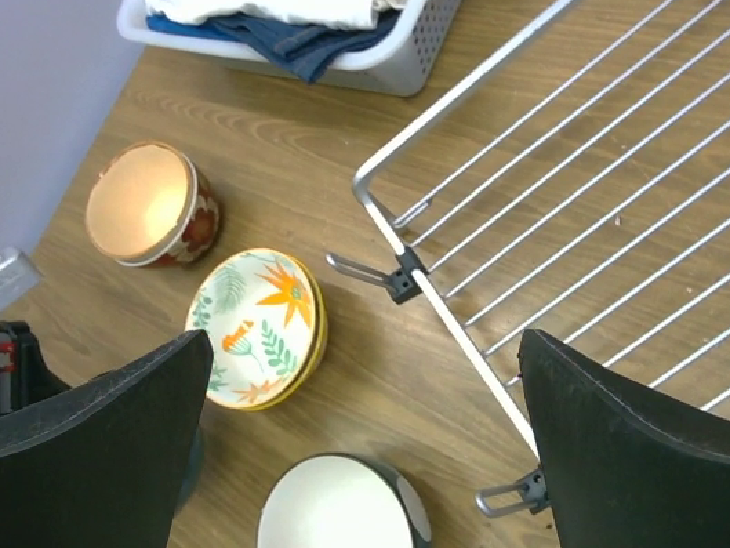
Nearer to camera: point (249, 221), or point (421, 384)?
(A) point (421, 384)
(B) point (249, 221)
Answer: (A)
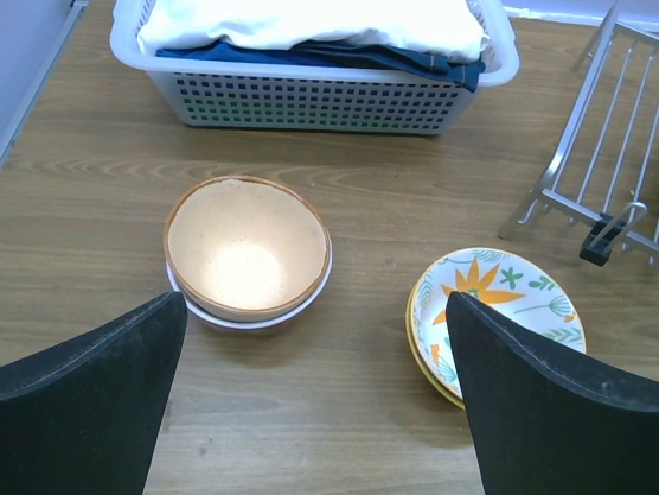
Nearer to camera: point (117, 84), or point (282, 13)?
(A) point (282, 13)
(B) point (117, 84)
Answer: (A)
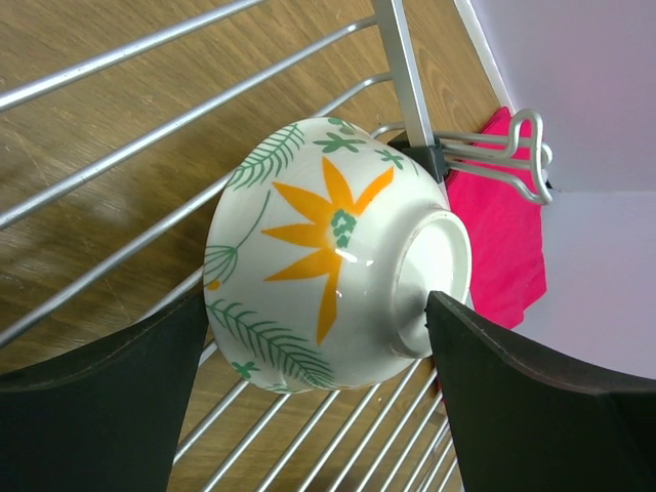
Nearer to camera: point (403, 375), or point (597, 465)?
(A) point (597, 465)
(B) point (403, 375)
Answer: (A)
